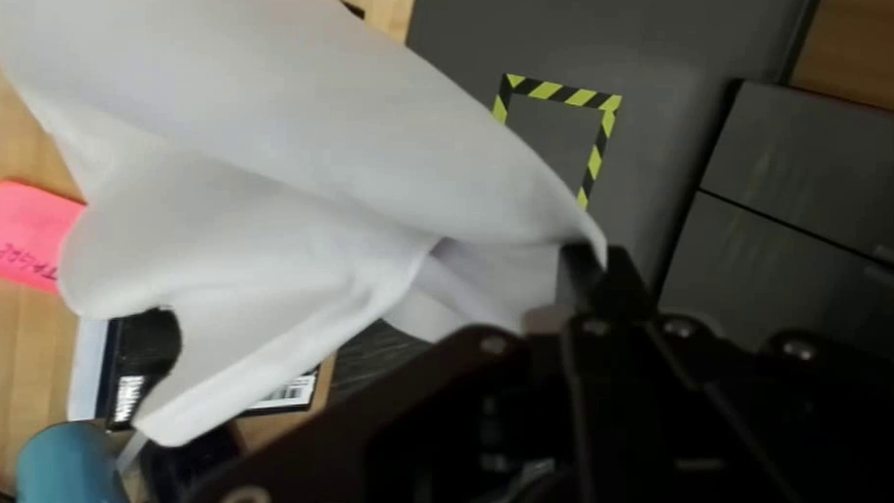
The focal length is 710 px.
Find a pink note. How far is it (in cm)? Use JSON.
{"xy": [10, 247], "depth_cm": 51.1}
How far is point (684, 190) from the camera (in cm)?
238.1
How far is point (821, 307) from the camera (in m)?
1.989
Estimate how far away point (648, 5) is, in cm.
202.7
